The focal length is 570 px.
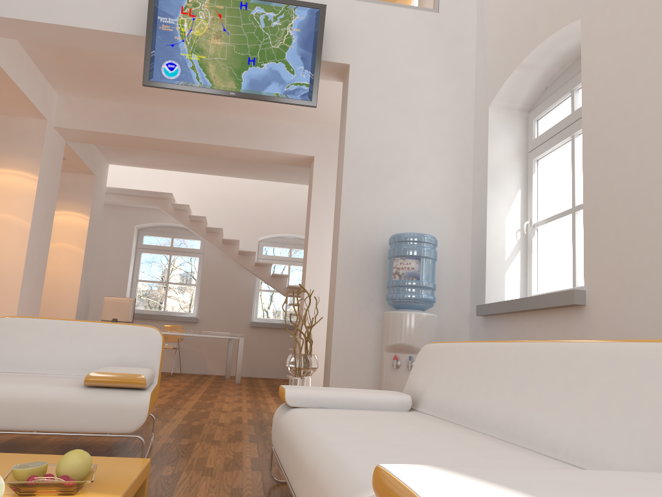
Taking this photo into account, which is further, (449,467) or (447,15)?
(447,15)

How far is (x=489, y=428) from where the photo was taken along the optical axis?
1.75m

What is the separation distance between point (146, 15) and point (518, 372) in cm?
427

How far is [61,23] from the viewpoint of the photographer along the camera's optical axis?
4564 mm

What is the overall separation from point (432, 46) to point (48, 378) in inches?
157

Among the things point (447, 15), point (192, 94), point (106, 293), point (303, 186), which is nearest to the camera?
point (447, 15)

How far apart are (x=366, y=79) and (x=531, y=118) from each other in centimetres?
140

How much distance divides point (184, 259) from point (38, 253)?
19.8 feet

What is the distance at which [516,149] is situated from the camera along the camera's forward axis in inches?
183

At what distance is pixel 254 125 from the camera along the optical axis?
284 inches

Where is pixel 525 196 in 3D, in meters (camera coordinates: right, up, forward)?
(1.56, 0.42, 4.60)

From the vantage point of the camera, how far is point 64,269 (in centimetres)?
853

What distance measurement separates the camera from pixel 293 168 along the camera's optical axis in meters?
9.15

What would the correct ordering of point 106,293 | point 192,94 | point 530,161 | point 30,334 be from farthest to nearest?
point 106,293
point 192,94
point 530,161
point 30,334

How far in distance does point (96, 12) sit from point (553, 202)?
13.1ft

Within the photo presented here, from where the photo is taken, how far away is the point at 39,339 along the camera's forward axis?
3080 mm

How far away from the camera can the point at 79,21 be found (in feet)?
15.1

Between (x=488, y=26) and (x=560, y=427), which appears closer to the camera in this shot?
(x=560, y=427)

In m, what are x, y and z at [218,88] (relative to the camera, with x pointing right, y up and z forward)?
(-0.90, 1.28, 4.60)

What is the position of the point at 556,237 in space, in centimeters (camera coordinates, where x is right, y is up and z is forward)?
(180, 9, 458)

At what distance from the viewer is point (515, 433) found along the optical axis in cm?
160

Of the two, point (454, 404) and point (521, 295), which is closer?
point (454, 404)

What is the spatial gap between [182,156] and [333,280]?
510 cm
